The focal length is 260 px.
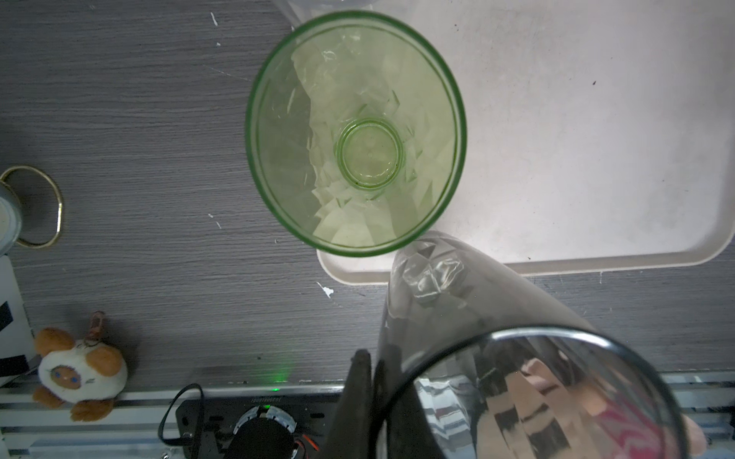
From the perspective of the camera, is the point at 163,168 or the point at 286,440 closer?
the point at 163,168

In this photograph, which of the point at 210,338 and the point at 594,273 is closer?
the point at 594,273

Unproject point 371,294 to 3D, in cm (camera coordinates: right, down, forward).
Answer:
(-0.3, 6.7, 25.1)

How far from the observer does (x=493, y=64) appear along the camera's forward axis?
0.677 ft

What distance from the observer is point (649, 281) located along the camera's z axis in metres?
0.25

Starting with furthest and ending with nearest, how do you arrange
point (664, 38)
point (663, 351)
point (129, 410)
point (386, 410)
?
point (129, 410) > point (663, 351) > point (664, 38) > point (386, 410)

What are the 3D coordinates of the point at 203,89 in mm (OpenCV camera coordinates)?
(-149, -107, 222)

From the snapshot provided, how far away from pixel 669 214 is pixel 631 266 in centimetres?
5.7

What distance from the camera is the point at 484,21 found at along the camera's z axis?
0.20m

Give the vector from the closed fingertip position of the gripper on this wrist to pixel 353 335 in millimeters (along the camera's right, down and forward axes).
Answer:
(-21, 59, 165)

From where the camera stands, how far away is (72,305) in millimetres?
263

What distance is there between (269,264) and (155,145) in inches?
5.62

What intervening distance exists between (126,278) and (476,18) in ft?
1.28

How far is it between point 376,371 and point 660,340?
0.35m

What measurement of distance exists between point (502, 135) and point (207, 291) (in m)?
0.31

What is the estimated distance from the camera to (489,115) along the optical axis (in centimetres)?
21.4

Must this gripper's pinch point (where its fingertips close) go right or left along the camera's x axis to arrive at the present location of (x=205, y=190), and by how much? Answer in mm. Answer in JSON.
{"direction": "left", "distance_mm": 157}

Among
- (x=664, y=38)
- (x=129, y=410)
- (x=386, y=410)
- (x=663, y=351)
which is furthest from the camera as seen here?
(x=129, y=410)

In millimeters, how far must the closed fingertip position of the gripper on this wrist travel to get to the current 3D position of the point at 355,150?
158

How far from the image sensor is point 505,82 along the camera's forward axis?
8.24 inches

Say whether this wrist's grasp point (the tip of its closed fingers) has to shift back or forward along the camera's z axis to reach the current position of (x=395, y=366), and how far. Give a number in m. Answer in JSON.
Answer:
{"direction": "back", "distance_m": 0.022}

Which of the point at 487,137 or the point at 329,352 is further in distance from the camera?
the point at 329,352

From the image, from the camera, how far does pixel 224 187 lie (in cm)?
23.8

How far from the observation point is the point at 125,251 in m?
0.25

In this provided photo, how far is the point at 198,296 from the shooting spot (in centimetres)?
25.9

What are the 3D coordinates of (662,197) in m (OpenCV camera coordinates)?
(0.259, -0.020, 0.231)

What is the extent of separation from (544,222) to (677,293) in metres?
0.16
